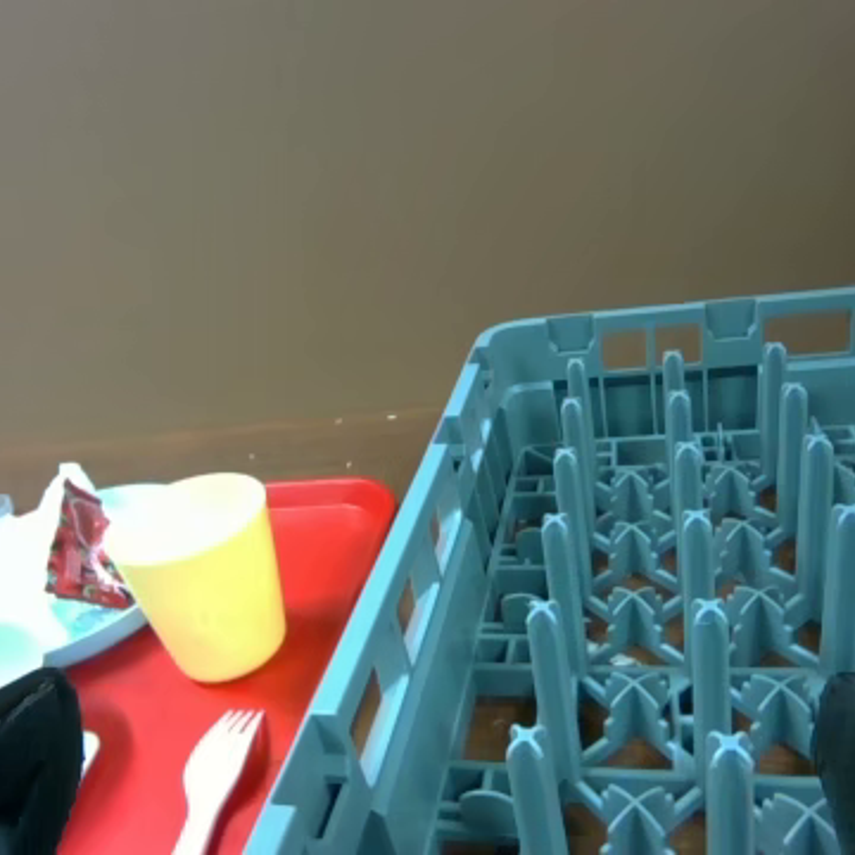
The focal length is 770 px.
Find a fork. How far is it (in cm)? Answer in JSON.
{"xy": [212, 765], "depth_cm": 32.1}
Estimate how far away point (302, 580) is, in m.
0.448
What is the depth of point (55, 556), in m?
0.450
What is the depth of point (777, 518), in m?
0.407
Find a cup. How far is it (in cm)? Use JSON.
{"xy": [210, 571], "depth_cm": 34.3}
